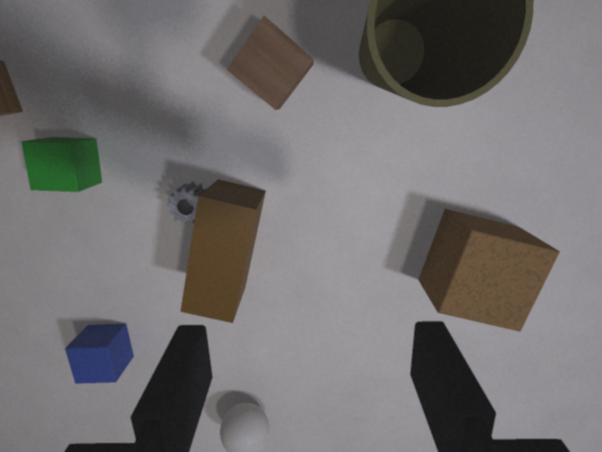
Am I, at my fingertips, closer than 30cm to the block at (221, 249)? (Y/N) Y
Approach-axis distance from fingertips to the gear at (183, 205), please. 16.9cm
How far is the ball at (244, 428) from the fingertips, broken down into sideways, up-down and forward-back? 5.1cm left, then 18.8cm down, then 13.7cm forward
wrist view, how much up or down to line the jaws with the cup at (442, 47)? 10.0cm up
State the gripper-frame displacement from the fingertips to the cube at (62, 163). 16.3cm left, then 3.0cm up, then 15.0cm forward
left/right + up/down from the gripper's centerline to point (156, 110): 10.8cm left, then 6.1cm up
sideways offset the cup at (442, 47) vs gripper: 7.9cm right
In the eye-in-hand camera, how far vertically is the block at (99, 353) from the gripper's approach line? 11.8cm down
